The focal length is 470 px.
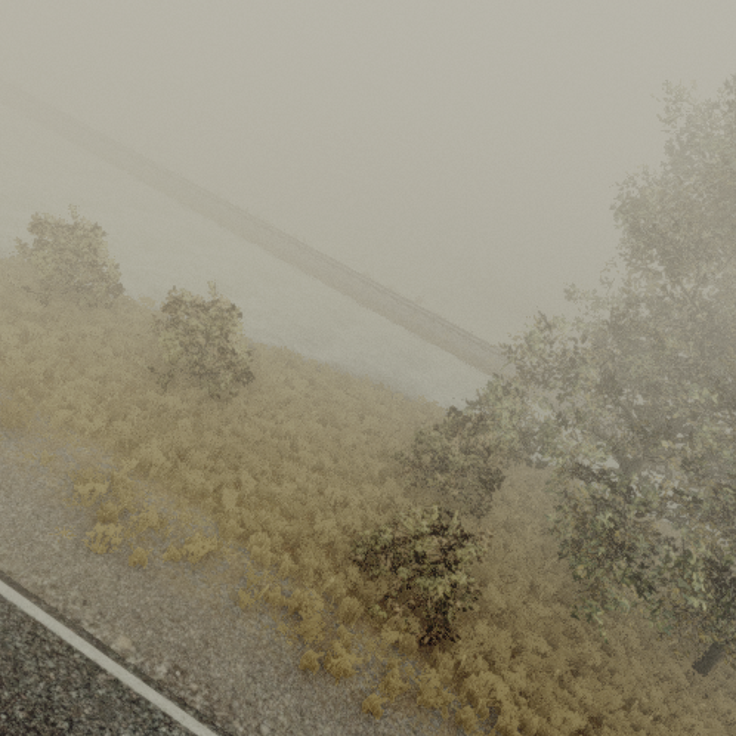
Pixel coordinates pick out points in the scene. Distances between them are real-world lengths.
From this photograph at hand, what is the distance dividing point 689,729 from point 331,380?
1412 centimetres

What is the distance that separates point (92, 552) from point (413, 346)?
24.0 metres

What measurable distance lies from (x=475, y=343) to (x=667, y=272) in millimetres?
21813

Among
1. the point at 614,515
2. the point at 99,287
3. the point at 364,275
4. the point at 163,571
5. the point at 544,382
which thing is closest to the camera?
the point at 163,571

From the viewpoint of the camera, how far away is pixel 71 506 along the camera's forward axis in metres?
9.31

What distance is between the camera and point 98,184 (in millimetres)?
30202

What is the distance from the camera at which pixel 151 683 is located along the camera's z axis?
7484 millimetres

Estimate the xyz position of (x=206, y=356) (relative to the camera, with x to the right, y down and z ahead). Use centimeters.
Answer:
(-491, -38, 1388)

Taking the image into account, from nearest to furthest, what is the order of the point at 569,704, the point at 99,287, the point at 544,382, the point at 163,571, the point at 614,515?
1. the point at 163,571
2. the point at 569,704
3. the point at 614,515
4. the point at 99,287
5. the point at 544,382

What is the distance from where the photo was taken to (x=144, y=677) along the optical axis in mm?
7503

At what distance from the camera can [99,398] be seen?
12526 mm

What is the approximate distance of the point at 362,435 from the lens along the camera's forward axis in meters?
16.9

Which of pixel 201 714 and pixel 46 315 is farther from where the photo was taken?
pixel 46 315

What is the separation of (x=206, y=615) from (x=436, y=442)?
854 cm

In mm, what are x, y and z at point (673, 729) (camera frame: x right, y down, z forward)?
(6707, 7961, 11809)

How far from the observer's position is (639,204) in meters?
14.0

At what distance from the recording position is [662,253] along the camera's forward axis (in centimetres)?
1267

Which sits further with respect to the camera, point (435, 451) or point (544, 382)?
point (544, 382)

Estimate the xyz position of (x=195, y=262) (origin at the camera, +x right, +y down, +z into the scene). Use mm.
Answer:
(-9855, -6085, 25786)

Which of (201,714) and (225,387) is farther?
(225,387)

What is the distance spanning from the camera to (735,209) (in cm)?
1260
